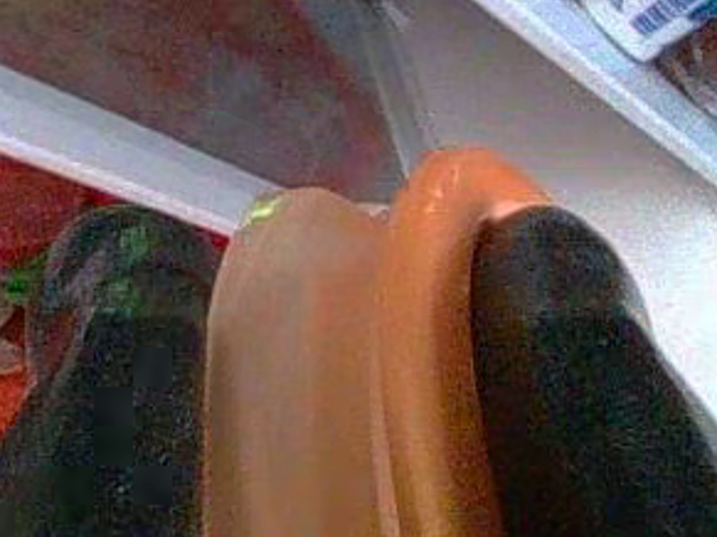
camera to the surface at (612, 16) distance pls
Seen from the camera, the surface at (612, 16) lies at a depth of 363 mm.
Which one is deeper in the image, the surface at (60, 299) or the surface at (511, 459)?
Of the pair the surface at (511, 459) and the surface at (60, 299), the one farther out is the surface at (60, 299).
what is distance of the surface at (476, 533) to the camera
The depth of the surface at (476, 533) is 69 mm.
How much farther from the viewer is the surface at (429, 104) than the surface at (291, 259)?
Behind the surface at (291, 259), at a greater camera distance, sits the surface at (429, 104), by 493 mm.
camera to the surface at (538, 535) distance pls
The distance between the camera and the surface at (538, 535) comes out to 66 mm.
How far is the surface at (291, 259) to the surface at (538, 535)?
Measured in 3D, the distance from the surface at (291, 259) to the surface at (538, 535) is 36 mm.
